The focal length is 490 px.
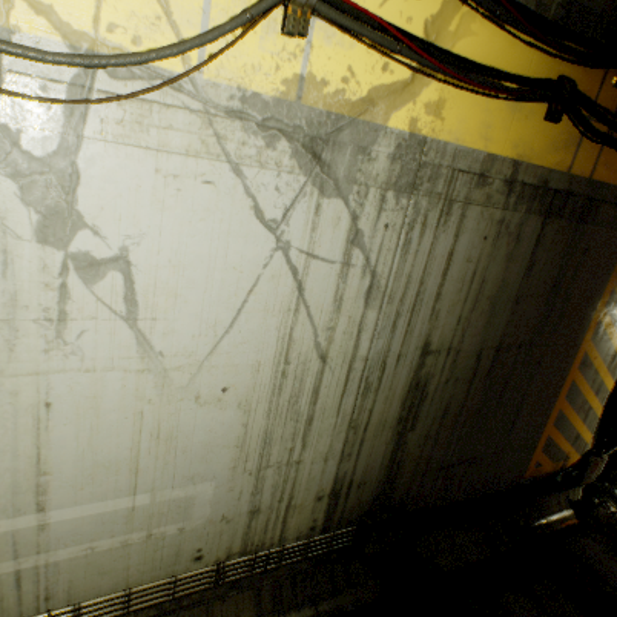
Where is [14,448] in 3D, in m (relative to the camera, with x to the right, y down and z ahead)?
(-2.15, 1.03, 3.40)

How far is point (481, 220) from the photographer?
5155 millimetres

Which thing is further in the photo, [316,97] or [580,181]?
[580,181]

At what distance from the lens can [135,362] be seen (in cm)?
368

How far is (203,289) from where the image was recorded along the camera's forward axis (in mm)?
3777

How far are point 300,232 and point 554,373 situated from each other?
4.92 meters

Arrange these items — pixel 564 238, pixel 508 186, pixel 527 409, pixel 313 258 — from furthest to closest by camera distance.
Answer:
1. pixel 527 409
2. pixel 564 238
3. pixel 508 186
4. pixel 313 258

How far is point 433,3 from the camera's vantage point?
3995 millimetres

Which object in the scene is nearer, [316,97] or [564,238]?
[316,97]

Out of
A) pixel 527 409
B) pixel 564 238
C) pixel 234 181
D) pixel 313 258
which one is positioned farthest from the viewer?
pixel 527 409

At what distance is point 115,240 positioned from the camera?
3307mm

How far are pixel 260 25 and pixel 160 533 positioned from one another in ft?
13.9

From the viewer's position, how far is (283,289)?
13.7 ft

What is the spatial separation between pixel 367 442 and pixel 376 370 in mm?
933

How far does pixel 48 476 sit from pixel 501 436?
582 centimetres

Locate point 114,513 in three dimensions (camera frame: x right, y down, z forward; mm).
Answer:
(-1685, 1775, 4043)

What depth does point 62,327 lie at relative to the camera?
10.8 ft

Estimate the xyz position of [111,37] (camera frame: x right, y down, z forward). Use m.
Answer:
(-1.16, -1.57, 2.92)

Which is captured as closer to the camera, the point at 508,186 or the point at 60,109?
the point at 60,109

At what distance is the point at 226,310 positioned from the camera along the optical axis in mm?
3949

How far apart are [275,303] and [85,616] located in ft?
11.1

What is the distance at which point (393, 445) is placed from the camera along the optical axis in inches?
227

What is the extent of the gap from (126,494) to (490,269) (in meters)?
4.33
